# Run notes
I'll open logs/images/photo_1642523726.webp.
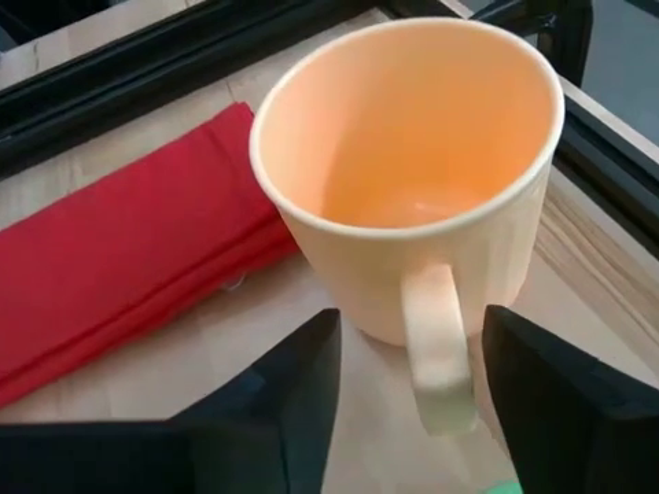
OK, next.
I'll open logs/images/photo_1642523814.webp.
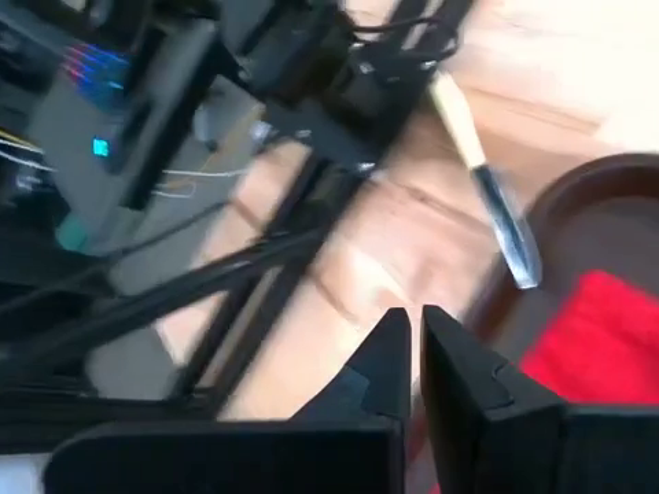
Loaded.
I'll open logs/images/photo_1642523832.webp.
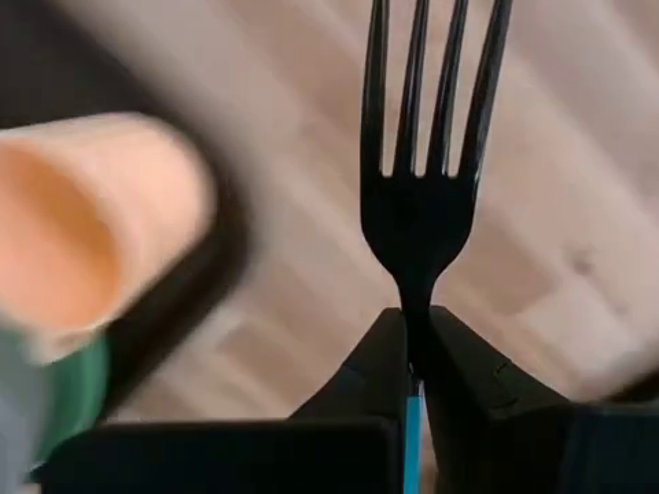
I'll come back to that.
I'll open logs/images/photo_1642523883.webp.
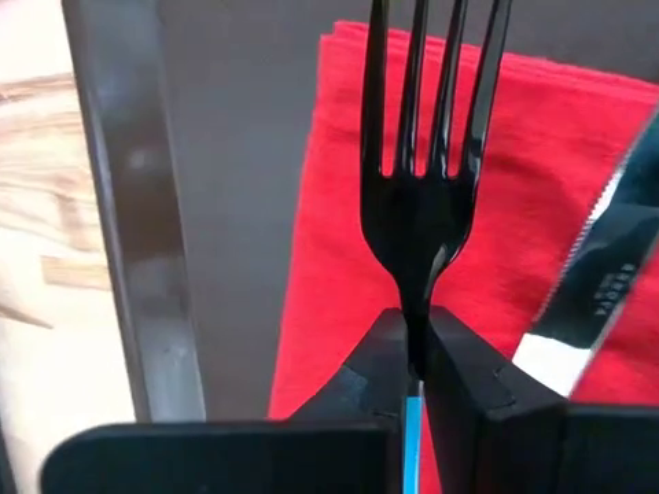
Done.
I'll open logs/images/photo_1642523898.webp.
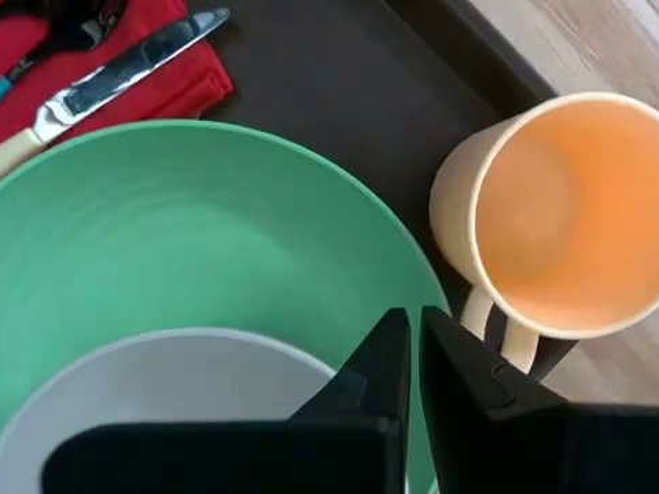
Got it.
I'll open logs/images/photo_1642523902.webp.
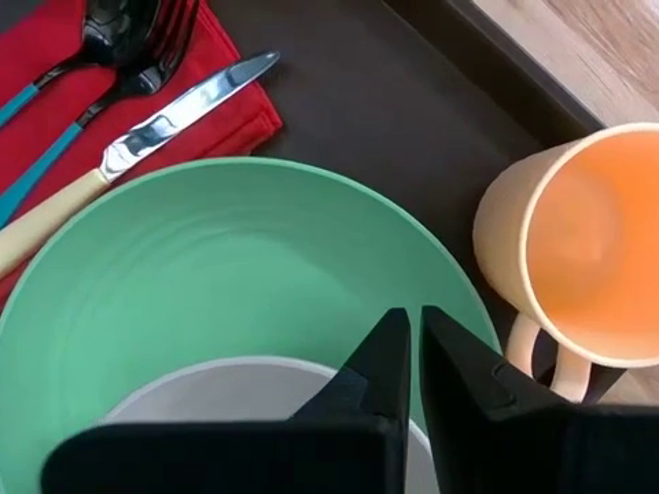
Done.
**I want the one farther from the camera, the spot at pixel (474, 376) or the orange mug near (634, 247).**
the orange mug near (634, 247)

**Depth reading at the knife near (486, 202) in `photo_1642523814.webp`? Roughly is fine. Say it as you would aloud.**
thirteen inches

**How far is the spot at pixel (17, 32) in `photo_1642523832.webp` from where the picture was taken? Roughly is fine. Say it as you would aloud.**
ten inches

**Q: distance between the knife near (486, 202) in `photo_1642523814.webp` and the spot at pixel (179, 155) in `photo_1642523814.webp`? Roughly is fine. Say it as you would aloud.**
twenty-one inches

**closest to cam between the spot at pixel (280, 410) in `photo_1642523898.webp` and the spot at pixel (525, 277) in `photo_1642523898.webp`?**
the spot at pixel (280, 410) in `photo_1642523898.webp`

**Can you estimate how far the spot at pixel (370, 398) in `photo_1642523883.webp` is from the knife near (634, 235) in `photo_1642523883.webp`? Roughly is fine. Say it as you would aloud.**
three inches

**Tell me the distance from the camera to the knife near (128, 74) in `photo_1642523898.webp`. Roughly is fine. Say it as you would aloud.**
nine inches

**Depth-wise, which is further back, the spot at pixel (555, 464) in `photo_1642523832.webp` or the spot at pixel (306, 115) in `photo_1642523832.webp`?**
the spot at pixel (306, 115) in `photo_1642523832.webp`

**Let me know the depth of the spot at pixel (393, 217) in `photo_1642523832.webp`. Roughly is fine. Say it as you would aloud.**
four inches

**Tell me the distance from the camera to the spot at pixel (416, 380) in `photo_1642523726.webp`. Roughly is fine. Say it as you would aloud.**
four inches

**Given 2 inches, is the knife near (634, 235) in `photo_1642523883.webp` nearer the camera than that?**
no

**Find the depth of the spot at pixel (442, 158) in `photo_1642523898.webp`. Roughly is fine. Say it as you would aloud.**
nine inches

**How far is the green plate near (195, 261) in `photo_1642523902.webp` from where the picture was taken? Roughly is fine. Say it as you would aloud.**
ten inches

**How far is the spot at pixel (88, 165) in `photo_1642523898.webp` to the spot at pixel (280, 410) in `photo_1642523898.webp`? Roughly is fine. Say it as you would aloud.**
six inches

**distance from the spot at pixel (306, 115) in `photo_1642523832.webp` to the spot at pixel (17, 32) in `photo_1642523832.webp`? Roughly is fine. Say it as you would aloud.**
six inches

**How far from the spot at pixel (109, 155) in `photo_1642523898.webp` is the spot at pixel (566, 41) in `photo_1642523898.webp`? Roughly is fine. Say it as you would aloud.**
nine inches

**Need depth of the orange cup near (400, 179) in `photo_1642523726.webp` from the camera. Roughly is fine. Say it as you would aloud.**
seven inches

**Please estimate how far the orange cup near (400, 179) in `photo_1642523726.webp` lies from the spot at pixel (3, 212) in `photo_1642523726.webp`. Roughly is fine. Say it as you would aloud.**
ten inches

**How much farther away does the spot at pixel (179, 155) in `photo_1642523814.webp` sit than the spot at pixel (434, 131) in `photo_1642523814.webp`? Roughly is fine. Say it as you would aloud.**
twelve inches

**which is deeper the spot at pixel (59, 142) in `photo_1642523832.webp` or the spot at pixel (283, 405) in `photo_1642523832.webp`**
the spot at pixel (283, 405) in `photo_1642523832.webp`

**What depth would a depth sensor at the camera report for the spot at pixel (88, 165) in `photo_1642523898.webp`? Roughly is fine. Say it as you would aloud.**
nine inches

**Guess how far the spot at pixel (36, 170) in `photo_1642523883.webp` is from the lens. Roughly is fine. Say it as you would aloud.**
ten inches

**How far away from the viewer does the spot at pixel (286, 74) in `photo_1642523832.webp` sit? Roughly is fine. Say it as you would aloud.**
nine inches

